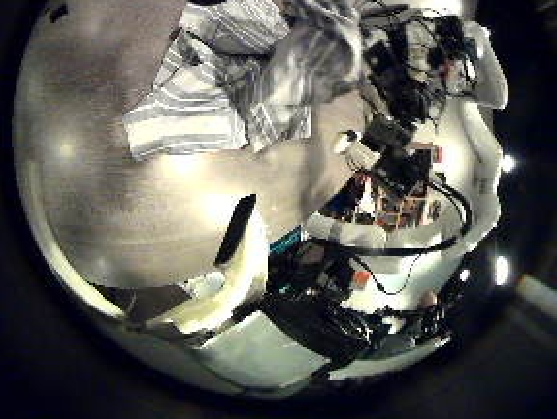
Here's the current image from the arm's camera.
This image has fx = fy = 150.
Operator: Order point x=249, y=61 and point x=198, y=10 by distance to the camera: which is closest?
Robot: point x=198, y=10
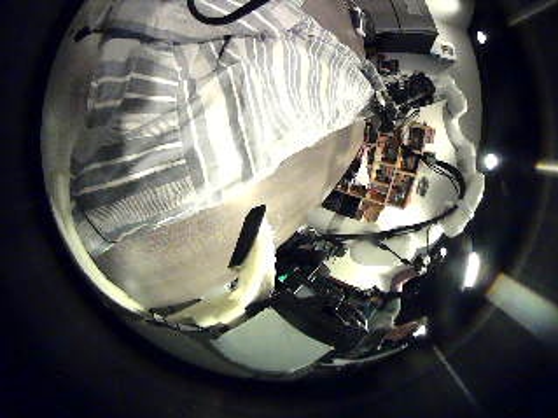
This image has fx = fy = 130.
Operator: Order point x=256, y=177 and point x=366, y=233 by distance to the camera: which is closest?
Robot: point x=256, y=177
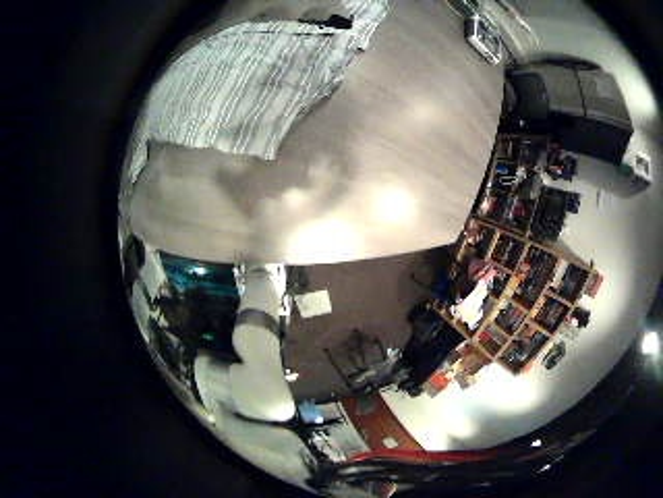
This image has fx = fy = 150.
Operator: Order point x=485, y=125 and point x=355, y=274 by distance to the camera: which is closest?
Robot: point x=485, y=125
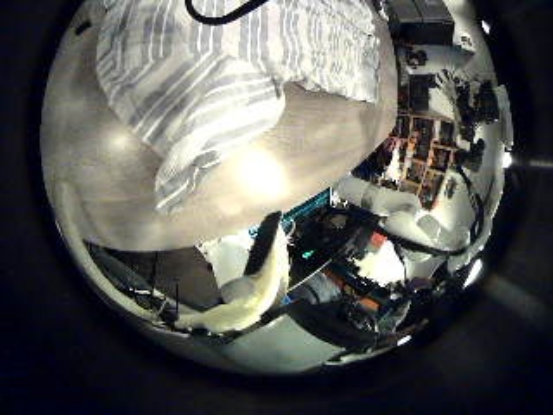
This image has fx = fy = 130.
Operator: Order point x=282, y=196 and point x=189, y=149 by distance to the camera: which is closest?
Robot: point x=189, y=149
